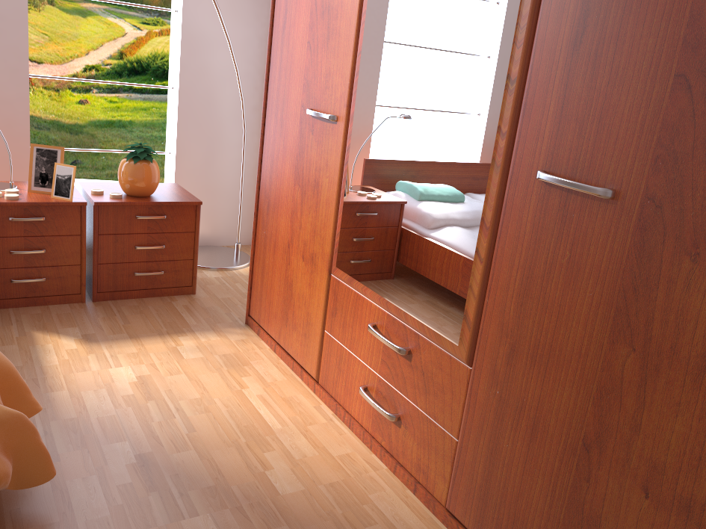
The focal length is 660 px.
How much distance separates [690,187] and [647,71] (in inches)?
8.5

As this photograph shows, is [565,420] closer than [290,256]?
Yes

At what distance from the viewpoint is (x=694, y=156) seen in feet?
3.47

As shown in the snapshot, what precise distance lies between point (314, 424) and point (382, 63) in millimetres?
1082

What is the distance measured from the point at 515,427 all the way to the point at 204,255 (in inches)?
93.1

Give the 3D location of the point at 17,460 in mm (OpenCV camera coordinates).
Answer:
(-734, 429, 1452)

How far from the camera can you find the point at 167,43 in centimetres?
494

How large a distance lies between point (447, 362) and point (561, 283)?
42 centimetres

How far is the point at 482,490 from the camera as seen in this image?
5.03 ft

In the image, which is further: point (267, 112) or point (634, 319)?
point (267, 112)

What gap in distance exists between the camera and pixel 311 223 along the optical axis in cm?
219

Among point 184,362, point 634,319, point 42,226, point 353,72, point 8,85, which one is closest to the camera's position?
point 634,319

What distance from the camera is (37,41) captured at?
4.69 metres

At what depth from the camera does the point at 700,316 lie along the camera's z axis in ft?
3.49

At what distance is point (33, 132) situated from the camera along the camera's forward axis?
4.86 m

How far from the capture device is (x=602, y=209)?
1.21 metres

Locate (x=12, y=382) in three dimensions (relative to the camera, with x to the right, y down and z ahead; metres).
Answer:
(-0.83, 0.29, 1.62)

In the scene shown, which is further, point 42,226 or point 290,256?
point 42,226

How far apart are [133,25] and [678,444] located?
4.78m

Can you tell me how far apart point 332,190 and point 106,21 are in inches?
141

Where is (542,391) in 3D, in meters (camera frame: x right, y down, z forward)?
(0.39, 0.26, 1.36)

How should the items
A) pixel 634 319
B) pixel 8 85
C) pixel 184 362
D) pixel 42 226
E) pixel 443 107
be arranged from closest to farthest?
1. pixel 634 319
2. pixel 443 107
3. pixel 184 362
4. pixel 42 226
5. pixel 8 85

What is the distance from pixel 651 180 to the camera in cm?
112
